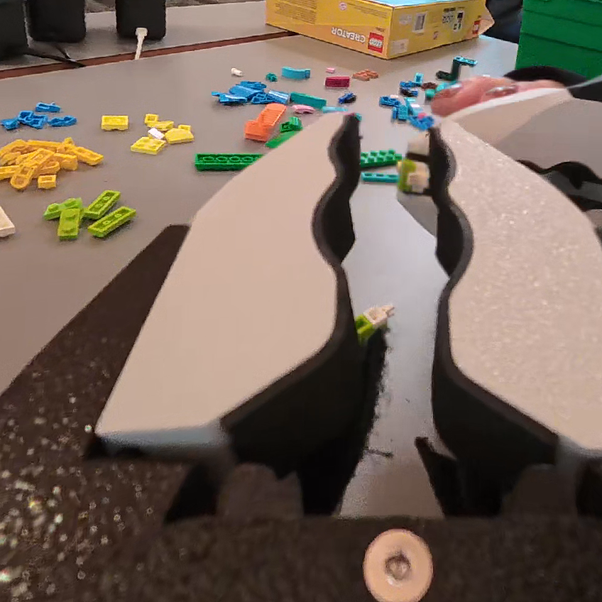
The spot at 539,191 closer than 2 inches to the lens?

No

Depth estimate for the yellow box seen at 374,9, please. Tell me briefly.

About 23.0 inches from the camera.

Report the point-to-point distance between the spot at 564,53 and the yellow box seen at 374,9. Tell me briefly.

~8.7 inches

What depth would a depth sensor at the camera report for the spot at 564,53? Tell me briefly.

It's 21.9 inches away.

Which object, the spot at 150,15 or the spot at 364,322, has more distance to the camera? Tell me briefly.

The spot at 150,15 is more distant.

